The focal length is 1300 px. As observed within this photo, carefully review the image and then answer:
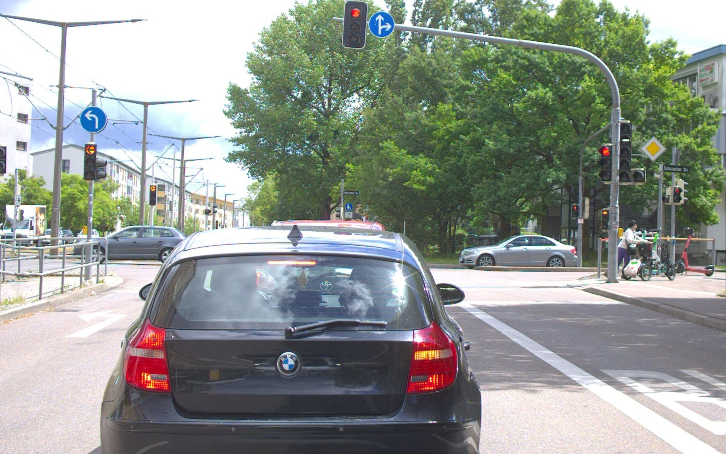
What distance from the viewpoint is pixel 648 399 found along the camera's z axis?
10.9 m

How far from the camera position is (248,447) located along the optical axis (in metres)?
5.28

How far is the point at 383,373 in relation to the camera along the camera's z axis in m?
5.30

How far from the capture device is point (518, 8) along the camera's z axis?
6928cm

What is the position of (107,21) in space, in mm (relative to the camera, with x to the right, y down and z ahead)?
(-10320, -8128, 52825)

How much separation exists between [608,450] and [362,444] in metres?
3.62

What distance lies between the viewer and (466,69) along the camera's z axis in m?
69.1

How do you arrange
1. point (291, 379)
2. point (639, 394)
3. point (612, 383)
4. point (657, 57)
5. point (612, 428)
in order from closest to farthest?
1. point (291, 379)
2. point (612, 428)
3. point (639, 394)
4. point (612, 383)
5. point (657, 57)

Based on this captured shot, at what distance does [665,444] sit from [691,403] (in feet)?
7.43

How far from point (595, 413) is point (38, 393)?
4.54 m

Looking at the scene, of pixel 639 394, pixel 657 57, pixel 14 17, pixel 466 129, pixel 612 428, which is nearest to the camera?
pixel 612 428

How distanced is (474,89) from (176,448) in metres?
55.5

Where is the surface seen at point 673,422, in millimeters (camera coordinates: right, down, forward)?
(2341, 1481, 9690)

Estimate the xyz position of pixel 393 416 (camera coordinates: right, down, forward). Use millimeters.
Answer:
(136, 792, 5316)

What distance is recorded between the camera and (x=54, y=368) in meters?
12.6

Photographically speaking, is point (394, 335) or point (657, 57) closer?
point (394, 335)

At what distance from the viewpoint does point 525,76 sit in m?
62.3

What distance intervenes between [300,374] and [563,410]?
17.4 feet

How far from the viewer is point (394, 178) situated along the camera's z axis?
6812 cm

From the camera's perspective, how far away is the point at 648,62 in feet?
190

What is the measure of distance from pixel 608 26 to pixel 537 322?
42834 mm

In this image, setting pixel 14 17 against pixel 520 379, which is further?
pixel 14 17

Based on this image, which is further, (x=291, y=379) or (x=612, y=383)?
(x=612, y=383)
